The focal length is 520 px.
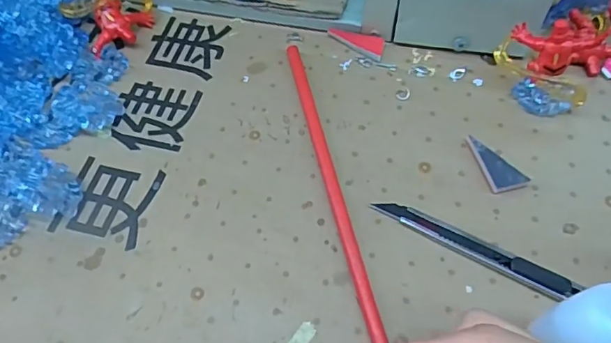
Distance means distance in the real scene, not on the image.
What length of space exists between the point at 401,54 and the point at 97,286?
22.9cm

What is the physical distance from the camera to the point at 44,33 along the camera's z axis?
1.086 feet

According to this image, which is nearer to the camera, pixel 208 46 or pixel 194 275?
pixel 194 275

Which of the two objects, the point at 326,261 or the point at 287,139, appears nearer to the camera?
the point at 326,261

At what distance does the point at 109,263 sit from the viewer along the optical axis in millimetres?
265

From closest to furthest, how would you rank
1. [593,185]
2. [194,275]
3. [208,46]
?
[194,275], [593,185], [208,46]

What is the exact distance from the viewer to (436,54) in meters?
0.34

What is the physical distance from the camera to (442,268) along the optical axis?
263 mm

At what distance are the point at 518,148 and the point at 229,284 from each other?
0.594 ft

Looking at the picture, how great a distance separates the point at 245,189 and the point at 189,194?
3.1 cm

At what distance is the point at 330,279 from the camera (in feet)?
0.85

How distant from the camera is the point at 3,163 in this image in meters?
0.29

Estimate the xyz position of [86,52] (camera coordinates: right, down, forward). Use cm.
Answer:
(-14.0, -7.6, 33.4)

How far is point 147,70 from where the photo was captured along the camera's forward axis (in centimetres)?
33.8

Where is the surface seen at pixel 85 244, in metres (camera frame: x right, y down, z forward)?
(-0.114, 0.038, 0.271)

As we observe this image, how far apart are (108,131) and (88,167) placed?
0.087 feet

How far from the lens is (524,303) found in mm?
250

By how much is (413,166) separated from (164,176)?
14.1 centimetres

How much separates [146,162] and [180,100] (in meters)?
0.05

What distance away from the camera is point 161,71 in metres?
0.34

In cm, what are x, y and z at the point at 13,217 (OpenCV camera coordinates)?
(-15.2, 2.4, 27.2)

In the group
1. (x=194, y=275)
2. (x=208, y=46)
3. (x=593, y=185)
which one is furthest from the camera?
(x=208, y=46)

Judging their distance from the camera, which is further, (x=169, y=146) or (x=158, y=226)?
(x=169, y=146)
